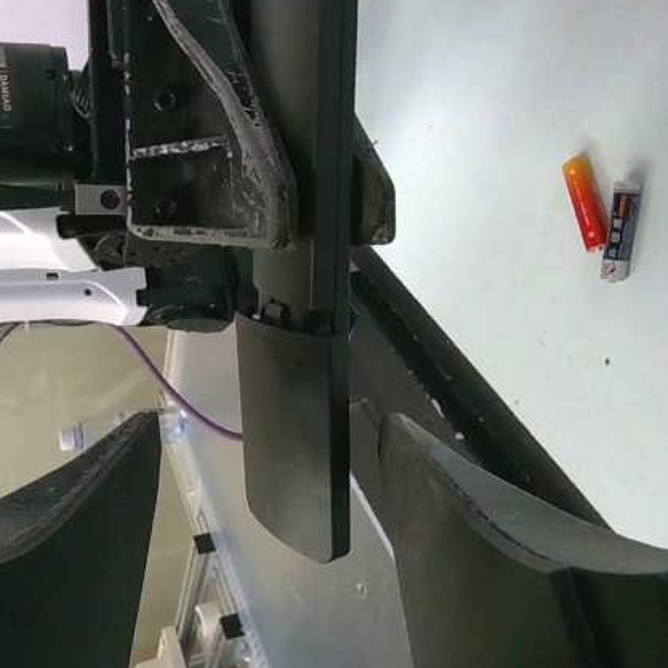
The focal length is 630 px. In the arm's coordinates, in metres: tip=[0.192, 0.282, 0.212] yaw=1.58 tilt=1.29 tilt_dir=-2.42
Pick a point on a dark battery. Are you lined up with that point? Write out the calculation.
Dark battery: at (617, 247)
Spot straight below the gripper: (271, 418)
Error right in the picture ≈ -0.051 m, ignoring height (the point only appears right of the landing spot because of the viewpoint)
Error up in the picture ≈ 0.050 m
Picture right, in the arm's axes = (cos(yaw), sin(yaw)) = (cos(1.58), sin(1.58)) = (-0.009, 1.000)
Picture up, in the arm's axes = (-sin(yaw), cos(yaw)) = (-1.000, -0.009)
Move = error right * picture right + error up * picture up = -0.051 * (-0.009, 1.000) + 0.050 * (-1.000, -0.009) = (-0.050, -0.051) m
Goal = tip + move = (0.192, 0.282) + (-0.050, -0.051) = (0.142, 0.231) m
Length of the move = sqrt((-0.050)^2 + (-0.051)^2) = 0.071 m
Lined up (within 0.02 m)? 0.071 >= 0.02, so no
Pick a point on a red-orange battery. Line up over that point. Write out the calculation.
Red-orange battery: at (579, 175)
Spot straight below the gripper: (271, 418)
Error right in the picture ≈ -0.070 m, ignoring height (the point only appears right of the landing spot because of the viewpoint)
Error up in the picture ≈ 0.084 m
Picture right, in the arm's axes = (cos(yaw), sin(yaw)) = (cos(1.58), sin(1.58)) = (-0.009, 1.000)
Picture up, in the arm's axes = (-sin(yaw), cos(yaw)) = (-1.000, -0.009)
Move = error right * picture right + error up * picture up = -0.070 * (-0.009, 1.000) + 0.084 * (-1.000, -0.009) = (-0.083, -0.071) m
Goal = tip + move = (0.192, 0.282) + (-0.083, -0.071) = (0.109, 0.211) m
Length of the move = sqrt((-0.083)^2 + (-0.071)^2) = 0.109 m
Lined up already (within 0.02 m)? 0.109 >= 0.02, so no
